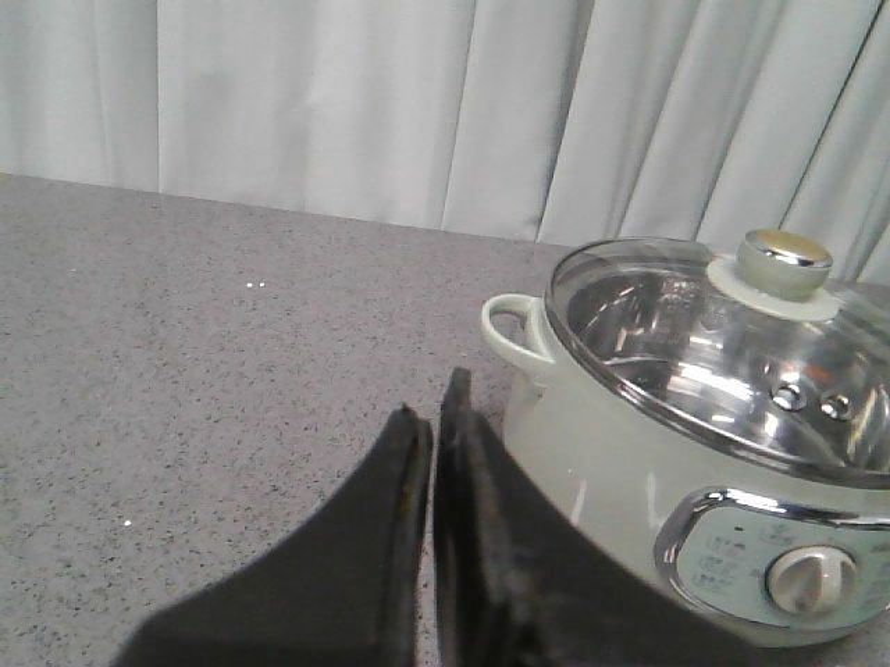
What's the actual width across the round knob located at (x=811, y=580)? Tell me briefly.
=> To grasp the round knob located at (x=811, y=580), the gripper must open about 1.5 inches.
